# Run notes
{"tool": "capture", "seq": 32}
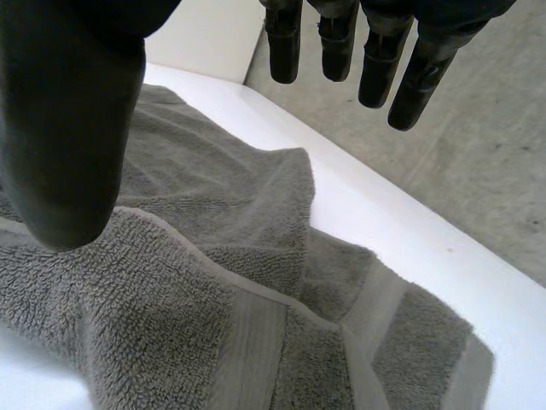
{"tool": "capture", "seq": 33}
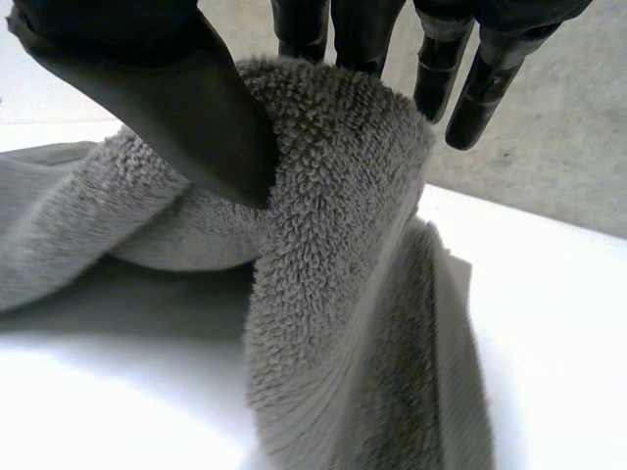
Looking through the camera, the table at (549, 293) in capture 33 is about 39.0 centimeters away.
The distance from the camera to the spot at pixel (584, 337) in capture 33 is 33.5 centimeters.
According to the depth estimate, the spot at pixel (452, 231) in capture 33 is 49.7 centimeters from the camera.
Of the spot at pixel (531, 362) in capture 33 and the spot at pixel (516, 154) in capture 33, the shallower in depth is the spot at pixel (531, 362) in capture 33.
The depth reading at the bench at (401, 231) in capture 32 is 50.3 centimeters.
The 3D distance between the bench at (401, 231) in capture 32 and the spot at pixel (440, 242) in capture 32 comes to 7.5 centimeters.
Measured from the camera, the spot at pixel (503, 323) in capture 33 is 33.9 centimeters away.
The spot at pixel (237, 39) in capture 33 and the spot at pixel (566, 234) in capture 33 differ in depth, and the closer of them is the spot at pixel (566, 234) in capture 33.
